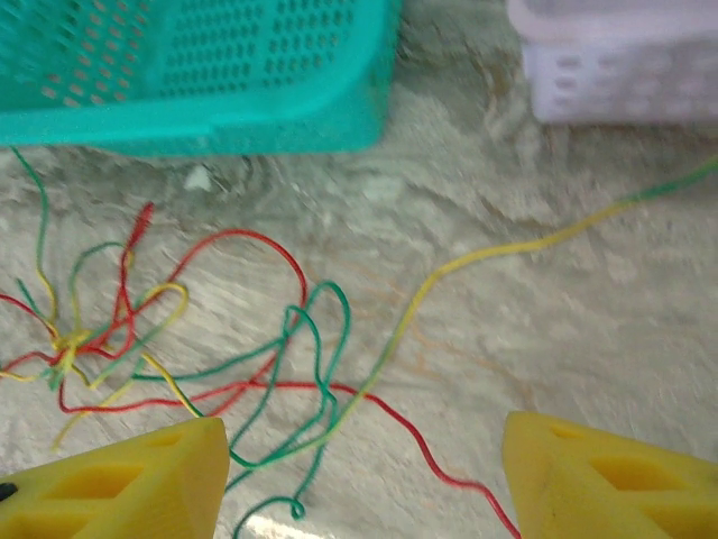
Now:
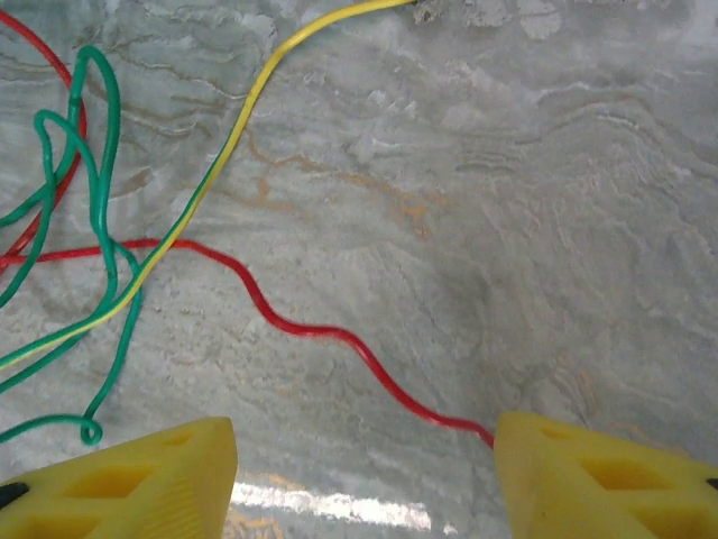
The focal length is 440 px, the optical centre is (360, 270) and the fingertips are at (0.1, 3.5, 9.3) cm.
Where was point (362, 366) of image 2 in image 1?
[482, 496]
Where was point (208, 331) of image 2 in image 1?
[376, 453]
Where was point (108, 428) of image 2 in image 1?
[307, 509]
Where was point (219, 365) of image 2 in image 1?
[382, 478]
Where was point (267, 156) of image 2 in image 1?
[424, 339]
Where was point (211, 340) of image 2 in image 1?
[378, 460]
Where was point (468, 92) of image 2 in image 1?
[567, 314]
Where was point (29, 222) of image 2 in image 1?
[264, 359]
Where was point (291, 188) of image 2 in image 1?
[439, 363]
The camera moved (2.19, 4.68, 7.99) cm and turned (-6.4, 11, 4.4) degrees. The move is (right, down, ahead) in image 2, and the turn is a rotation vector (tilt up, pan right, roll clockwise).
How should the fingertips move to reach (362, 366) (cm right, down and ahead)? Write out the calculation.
In image 1: (482, 496)
Lens distortion: small
Without the rotation = (482, 496) rotated by (6.4, -11, -4.4) degrees = (405, 424)
Parallax in y = 424 − 366 = 58 px
Pixels from centre = 424 − 270 = 154 px
Depth = (focal length × move down − pixels from centre × move ahead) / parallax = (440 × 4.68 − 154 × 7.99) / 58 = (2059.2 − 1230.46) / 58 = 828.74 / 58 = 14.3 cm
Right of the camera = (x − centre x) × depth / focal length = (362 − 360) × 14.3 / 440 = 0.1 cm
Down from the camera = (y − centre y) × depth / focal length = (366 − 270) × 14.3 / 440 = 3.1 cm
Offset = (right, down, depth) − fingertips = (0.1, 3.1, 14.3) − (0.1, 3.5, 9.3) = (0.0, -0.4, 5.0) cm
Between the fingers? no
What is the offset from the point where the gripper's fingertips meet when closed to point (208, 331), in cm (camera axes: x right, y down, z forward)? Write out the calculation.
In image 1: (376, 453)
Lens distortion: small
Without the rotation = (376, 453) rotated by (6.4, -11, -4.4) degrees = (304, 400)
Parallax in x = 304 − 208 = 96 px
Pixels from centre = 304 − 360 = -56 px
Depth = (focal length × move right − pixels from centre × move ahead) / parallax = (440 × 2.19 − (-56) × 7.99) / 96 = (963.6 − (-447.44)) / 96 = 1411.04 / 96 = 14.7 cm
Right of the camera = (x − centre x) × depth / focal length = (208 − 360) × 14.7 / 440 = -5.1 cm
Down from the camera = (y − centre y) × depth / focal length = (331 − 270) × 14.7 / 440 = 2.0 cm
Offset = (right, down, depth) − fingertips = (-5.1, 2.0, 14.7) − (0.1, 3.5, 9.3) = (-5.2, -1.5, 5.4) cm
Between the fingers? no
